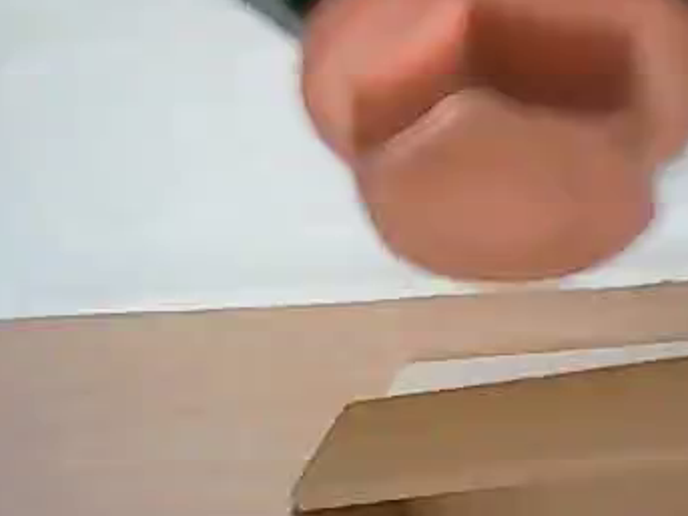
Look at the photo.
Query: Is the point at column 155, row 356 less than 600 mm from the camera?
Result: yes
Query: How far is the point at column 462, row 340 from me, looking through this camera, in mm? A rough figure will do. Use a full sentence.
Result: From the viewpoint of this photo, the point at column 462, row 340 is 279 mm away.
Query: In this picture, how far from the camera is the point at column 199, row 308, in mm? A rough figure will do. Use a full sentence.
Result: The picture puts the point at column 199, row 308 at a depth of 286 mm.
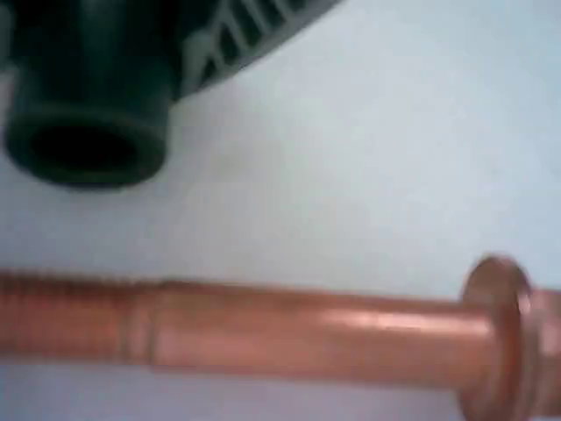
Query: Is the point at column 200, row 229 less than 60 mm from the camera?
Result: no
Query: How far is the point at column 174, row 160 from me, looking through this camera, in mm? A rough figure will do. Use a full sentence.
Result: From the viewpoint of this photo, the point at column 174, row 160 is 129 mm away.
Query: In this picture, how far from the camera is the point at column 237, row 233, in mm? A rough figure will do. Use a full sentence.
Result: The picture puts the point at column 237, row 233 at a depth of 138 mm.
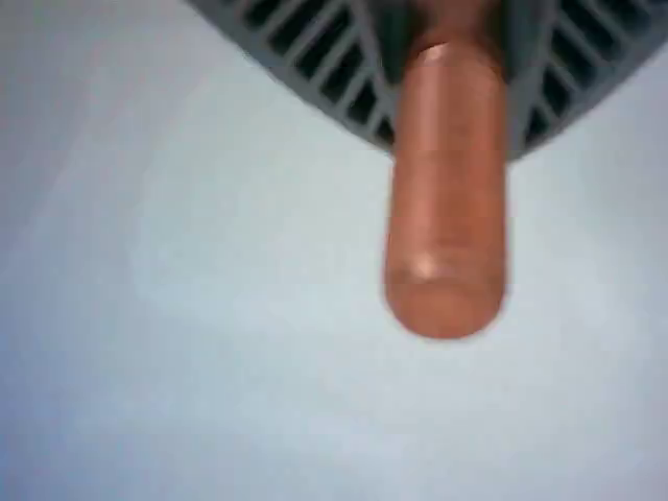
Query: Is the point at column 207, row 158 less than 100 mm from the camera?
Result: no
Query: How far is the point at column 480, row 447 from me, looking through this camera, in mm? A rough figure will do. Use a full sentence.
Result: From the viewpoint of this photo, the point at column 480, row 447 is 255 mm away.
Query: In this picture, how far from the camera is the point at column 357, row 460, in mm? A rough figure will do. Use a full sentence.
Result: The picture puts the point at column 357, row 460 at a depth of 238 mm.
